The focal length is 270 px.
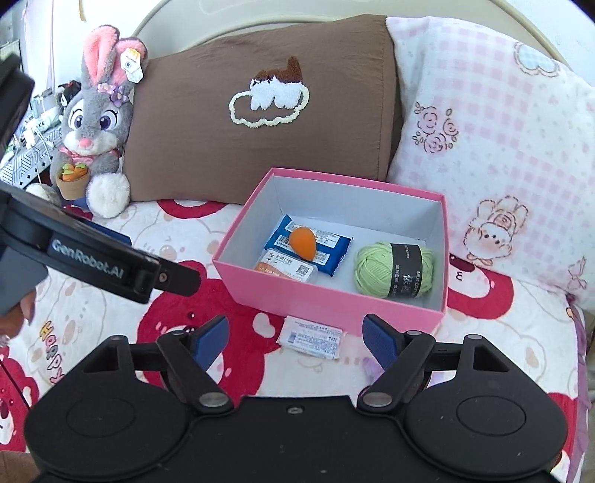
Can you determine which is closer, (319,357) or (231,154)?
(319,357)

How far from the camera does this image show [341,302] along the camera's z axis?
30.8 cm

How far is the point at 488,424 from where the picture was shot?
1.56 inches

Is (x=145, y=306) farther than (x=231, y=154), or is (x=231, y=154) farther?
(x=231, y=154)

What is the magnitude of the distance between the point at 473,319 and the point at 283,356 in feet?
0.972

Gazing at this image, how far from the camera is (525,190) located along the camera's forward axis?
30.5cm

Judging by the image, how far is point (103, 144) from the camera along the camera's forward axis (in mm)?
516

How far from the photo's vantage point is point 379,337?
108 mm

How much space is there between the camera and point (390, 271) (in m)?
0.353

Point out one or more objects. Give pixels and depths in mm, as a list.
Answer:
- bear-print bed blanket (111, 308): 423 mm
- pink cardboard box (334, 297): 306 mm
- flat white printed packet (311, 337): 361 mm

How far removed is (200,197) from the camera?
0.572 m

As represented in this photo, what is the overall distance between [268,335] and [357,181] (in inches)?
10.62

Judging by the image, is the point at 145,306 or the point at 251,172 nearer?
the point at 145,306

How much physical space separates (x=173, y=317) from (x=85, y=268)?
13.83 inches

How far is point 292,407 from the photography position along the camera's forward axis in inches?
2.18

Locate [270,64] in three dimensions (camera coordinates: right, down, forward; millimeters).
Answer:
(-40, -328, 385)

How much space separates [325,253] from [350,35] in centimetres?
35.6

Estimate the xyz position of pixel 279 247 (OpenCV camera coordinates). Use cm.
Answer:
(-2.3, -1.6, 44.9)
